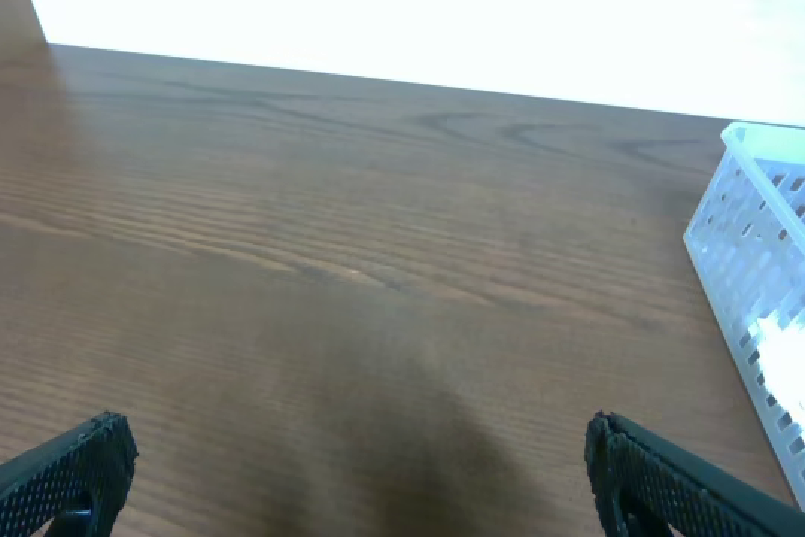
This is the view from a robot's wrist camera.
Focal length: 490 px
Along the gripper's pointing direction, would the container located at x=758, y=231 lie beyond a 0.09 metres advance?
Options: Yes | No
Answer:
Yes
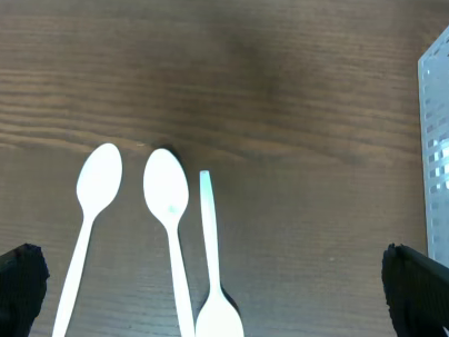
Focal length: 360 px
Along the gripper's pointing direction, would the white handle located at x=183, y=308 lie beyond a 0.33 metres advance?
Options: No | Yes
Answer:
No
